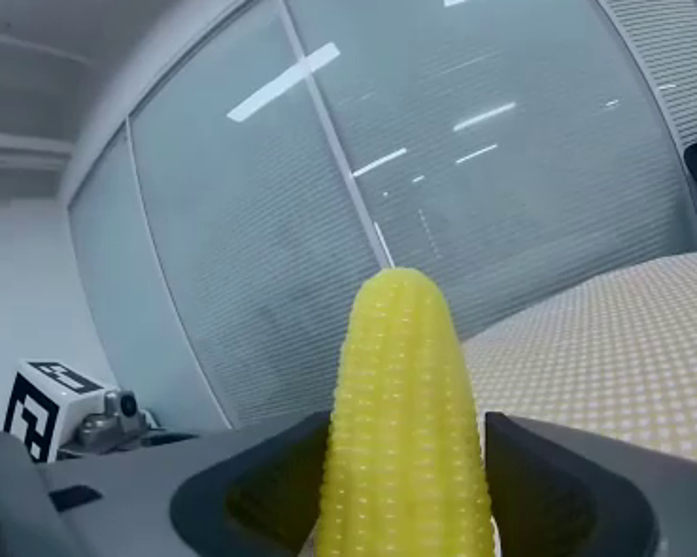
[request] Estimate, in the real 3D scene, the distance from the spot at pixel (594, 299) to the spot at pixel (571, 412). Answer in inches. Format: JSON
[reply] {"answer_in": 15.9}
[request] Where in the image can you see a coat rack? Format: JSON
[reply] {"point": null}
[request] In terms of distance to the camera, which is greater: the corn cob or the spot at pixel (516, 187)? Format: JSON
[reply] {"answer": "spot at pixel (516, 187)"}
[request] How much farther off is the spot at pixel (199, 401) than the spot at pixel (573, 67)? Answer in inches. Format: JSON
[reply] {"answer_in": 31.9}
